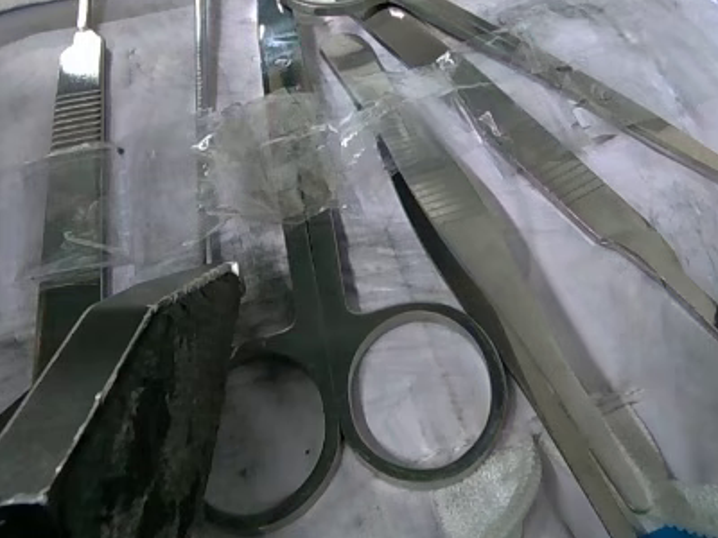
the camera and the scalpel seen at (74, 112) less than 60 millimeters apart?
No.
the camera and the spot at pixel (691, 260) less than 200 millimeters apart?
Yes.
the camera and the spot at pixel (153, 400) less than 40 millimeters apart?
No.
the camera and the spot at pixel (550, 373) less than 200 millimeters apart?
Yes.
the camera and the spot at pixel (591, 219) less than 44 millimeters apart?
No.
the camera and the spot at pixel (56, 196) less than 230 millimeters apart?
Yes.
